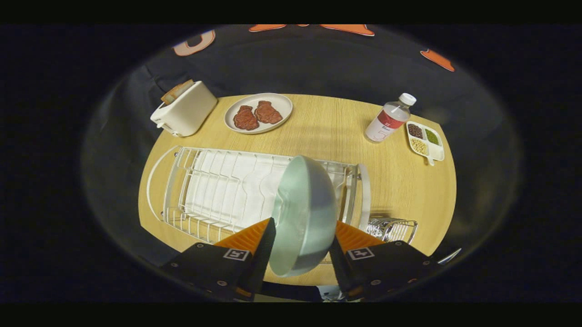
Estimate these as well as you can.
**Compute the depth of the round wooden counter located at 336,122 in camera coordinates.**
The depth of the round wooden counter located at 336,122 is 30.5 cm.

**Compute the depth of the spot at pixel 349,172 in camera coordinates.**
The depth of the spot at pixel 349,172 is 26.1 cm.

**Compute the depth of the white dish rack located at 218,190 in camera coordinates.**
The depth of the white dish rack located at 218,190 is 26.4 cm.

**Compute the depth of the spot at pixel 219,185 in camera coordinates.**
The depth of the spot at pixel 219,185 is 26.7 cm.

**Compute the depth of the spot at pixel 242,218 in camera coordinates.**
The depth of the spot at pixel 242,218 is 24.6 cm.

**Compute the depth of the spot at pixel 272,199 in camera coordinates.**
The depth of the spot at pixel 272,199 is 25.2 cm.

